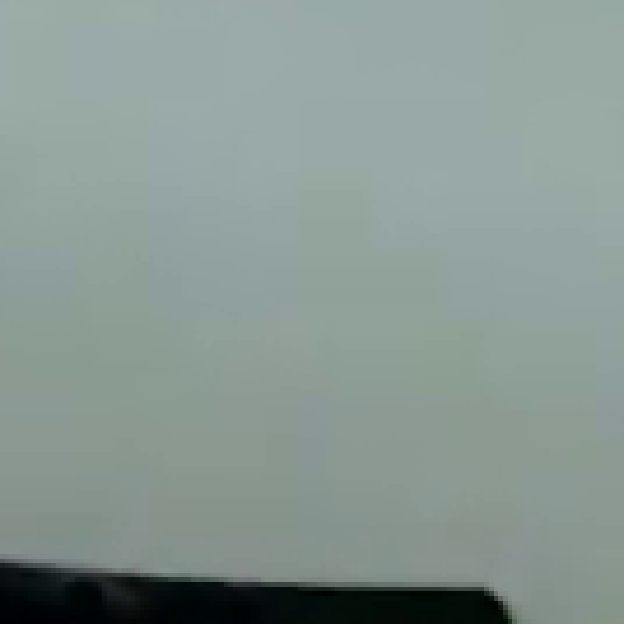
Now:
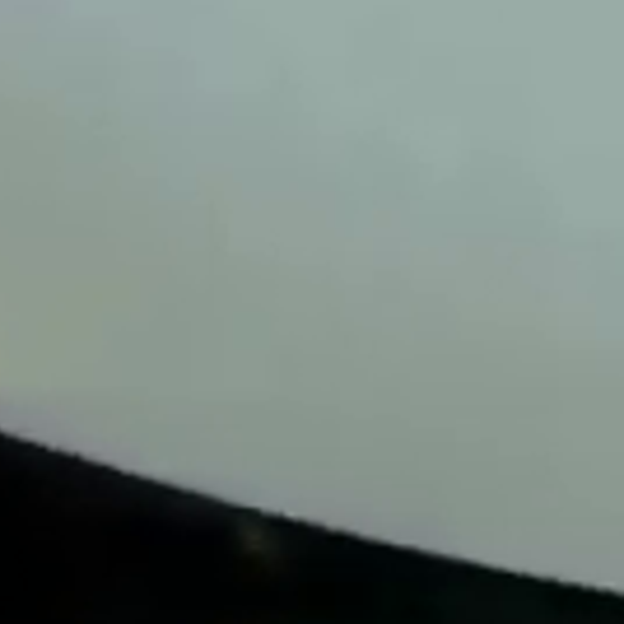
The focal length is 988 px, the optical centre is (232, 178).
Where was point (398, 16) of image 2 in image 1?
[229, 97]
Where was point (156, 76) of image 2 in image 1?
[33, 203]
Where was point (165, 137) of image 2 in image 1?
[46, 257]
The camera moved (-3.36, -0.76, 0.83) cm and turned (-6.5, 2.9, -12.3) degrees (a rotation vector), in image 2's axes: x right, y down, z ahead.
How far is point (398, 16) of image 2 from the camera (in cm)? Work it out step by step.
Same point in image 1: (229, 97)
Lens distortion: small
With the camera's turn undone = (229, 97) rotated by (6.5, -2.9, 12.3) degrees = (209, -21)
Parallax in x = 209 − 398 = -189 px
Pixels from centre = 209 − 232 = -23 px
Depth = (focal length × move right − pixels from centre × move ahead) / parallax = (988 × (-3.36) − (-23) × 0.83) / (-189) = (-3319.68 − (-19.09)) / (-189) = -3300.59 / (-189) = 17.5 cm
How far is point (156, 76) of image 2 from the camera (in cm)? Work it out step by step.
Same point in image 1: (33, 203)
Lens distortion: small
With the camera's turn undone = (33, 203) rotated by (6.5, -2.9, 12.3) degrees = (-9, 42)
Parallax in x = -9 − 156 = -165 px
Pixels from centre = -9 − 232 = -241 px
Depth = (focal length × move right − pixels from centre × move ahead) / parallax = (988 × (-3.36) − (-241) × 0.83) / (-165) = (-3319.68 − (-200.03)) / (-165) = -3119.65 / (-165) = 18.9 cm
